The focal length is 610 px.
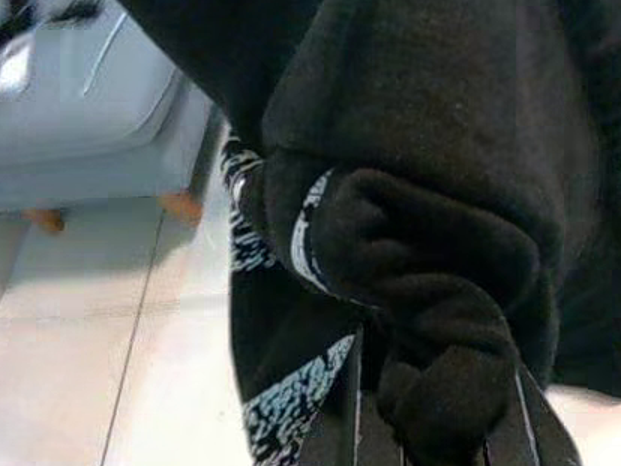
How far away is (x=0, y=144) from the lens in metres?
0.929

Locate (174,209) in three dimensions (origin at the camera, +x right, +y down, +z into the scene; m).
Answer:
(-0.229, -0.041, 1.080)

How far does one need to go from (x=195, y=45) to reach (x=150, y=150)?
0.811 meters

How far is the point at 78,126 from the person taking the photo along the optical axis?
0.884 m

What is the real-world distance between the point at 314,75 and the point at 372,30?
0.011 m

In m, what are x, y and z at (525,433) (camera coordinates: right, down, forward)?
(0.026, 0.024, 0.070)

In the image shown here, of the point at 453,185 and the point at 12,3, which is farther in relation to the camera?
the point at 12,3

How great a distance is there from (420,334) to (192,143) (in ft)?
3.230

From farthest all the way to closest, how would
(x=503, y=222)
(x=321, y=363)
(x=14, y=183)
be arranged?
1. (x=14, y=183)
2. (x=321, y=363)
3. (x=503, y=222)

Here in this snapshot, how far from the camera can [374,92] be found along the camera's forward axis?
3.38 inches

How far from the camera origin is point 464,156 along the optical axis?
82mm

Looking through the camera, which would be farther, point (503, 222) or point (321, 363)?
point (321, 363)

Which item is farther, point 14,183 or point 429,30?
point 14,183

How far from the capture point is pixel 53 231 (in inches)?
47.12

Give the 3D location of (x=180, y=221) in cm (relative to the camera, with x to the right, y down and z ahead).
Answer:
(-23.0, -2.1, 113.3)

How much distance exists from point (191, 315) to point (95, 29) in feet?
1.549

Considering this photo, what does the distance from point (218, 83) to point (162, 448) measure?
32.45 inches

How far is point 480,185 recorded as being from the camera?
8.1 centimetres

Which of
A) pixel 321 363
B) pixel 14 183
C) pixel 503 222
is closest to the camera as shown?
pixel 503 222

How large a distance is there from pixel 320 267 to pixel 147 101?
0.863 m

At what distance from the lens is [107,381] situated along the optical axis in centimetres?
97.6

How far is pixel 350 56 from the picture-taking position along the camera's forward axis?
8.8 centimetres

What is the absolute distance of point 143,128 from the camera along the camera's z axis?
2.907ft
